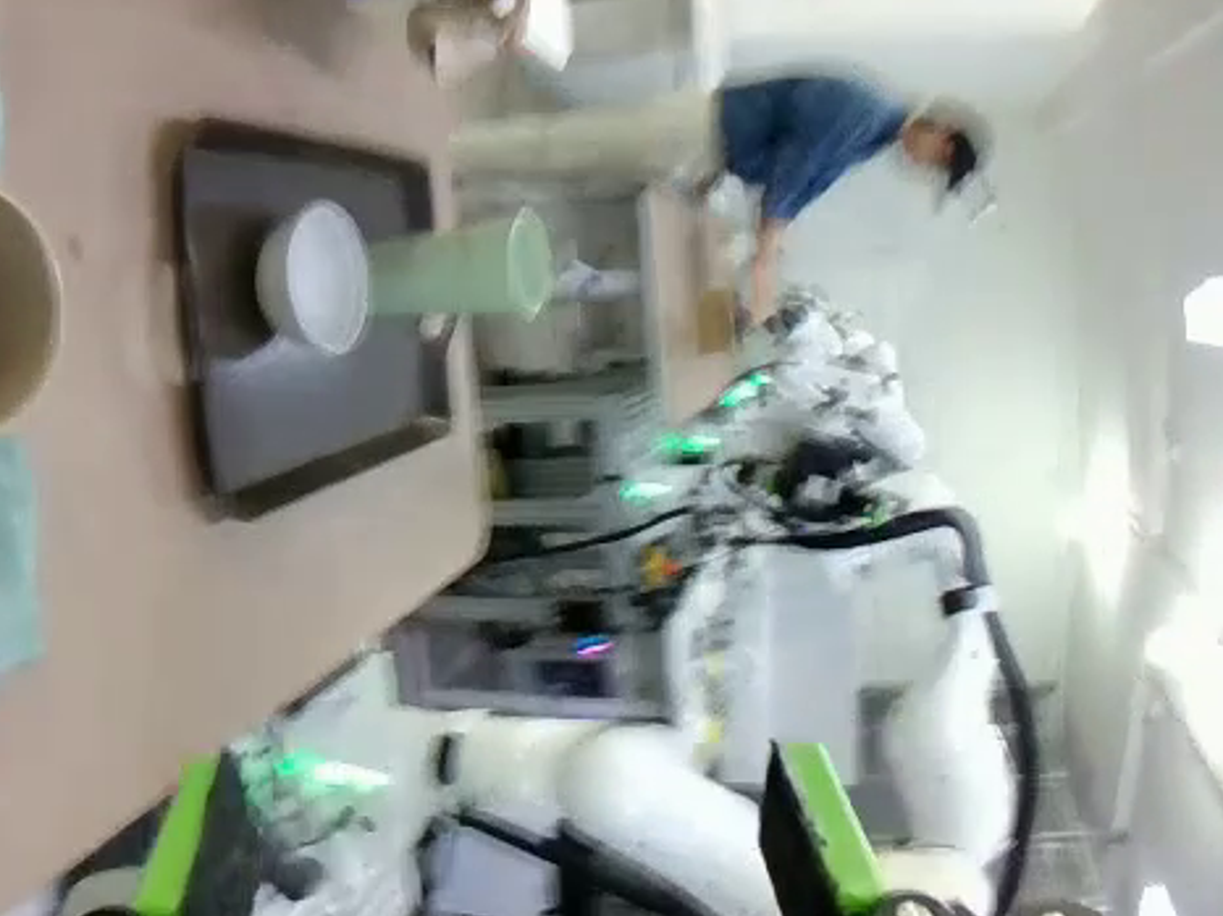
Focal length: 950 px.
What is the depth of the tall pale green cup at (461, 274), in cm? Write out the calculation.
Actual span ≈ 7.4 cm
Endpoints: (461, 227), (461, 313)
Apparent span = 313 − 227 = 86 px
Distance = focal length × actual span ÷ apparent span = 950 × 7.4 ÷ 86 = 81.7 cm
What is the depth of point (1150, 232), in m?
3.465
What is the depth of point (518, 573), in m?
2.663
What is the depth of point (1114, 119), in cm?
371.9
